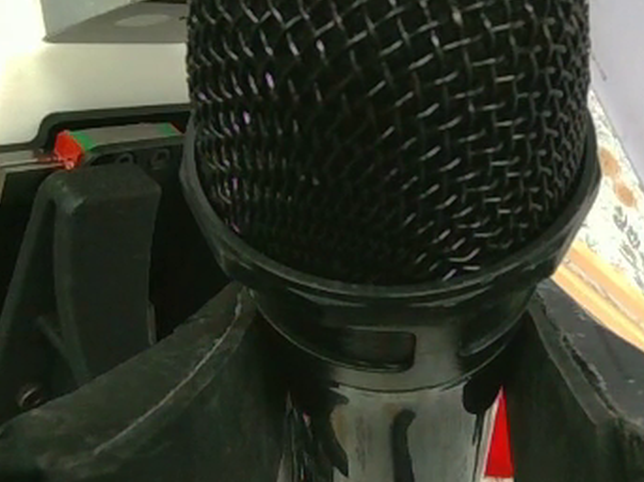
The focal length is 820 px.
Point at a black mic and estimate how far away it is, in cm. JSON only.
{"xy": [392, 176], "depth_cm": 8.0}
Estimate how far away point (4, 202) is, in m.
0.16
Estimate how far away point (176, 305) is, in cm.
19.3
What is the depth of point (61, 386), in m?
0.18
